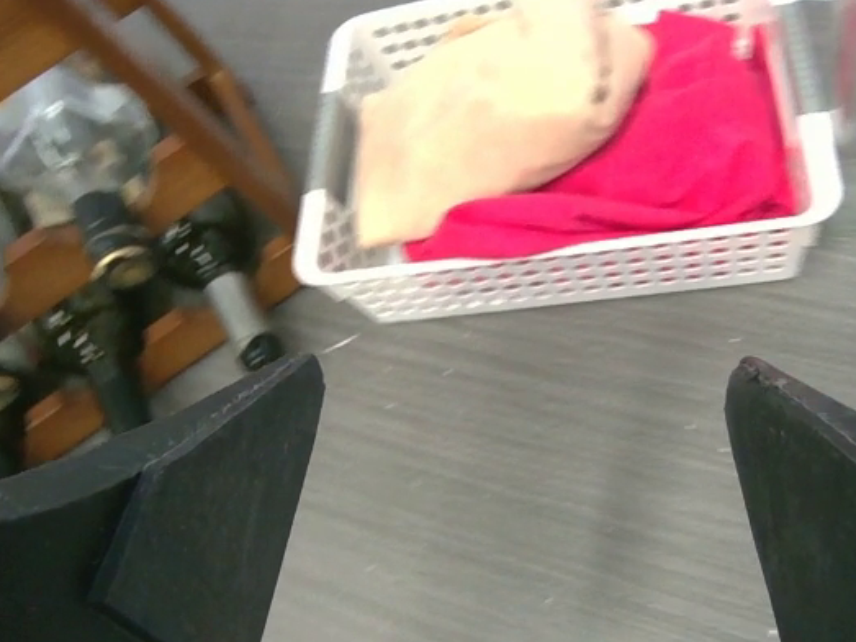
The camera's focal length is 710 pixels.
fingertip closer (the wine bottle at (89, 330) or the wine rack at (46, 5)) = wine rack
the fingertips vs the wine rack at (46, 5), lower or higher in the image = lower
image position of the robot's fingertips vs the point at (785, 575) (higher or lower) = higher
